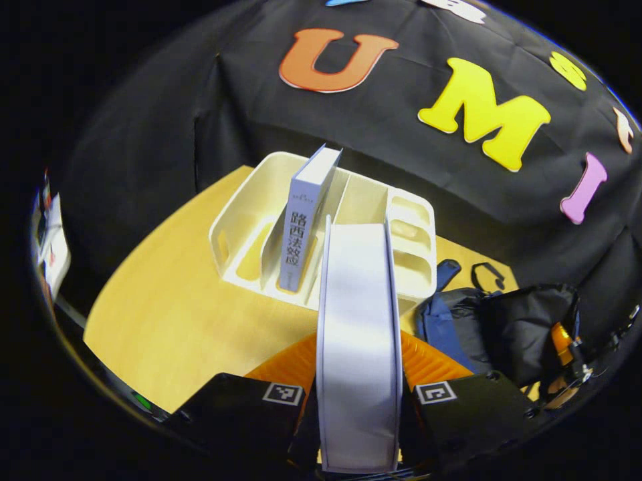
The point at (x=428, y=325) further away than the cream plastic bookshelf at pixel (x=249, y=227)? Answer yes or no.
no
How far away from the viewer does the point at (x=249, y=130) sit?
59.9 centimetres
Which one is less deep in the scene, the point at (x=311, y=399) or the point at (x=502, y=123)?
the point at (x=311, y=399)
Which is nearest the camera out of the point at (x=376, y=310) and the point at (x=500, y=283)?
the point at (x=376, y=310)
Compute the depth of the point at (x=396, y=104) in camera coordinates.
44.6 centimetres
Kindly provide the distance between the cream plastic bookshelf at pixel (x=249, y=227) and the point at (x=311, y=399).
41.3 centimetres
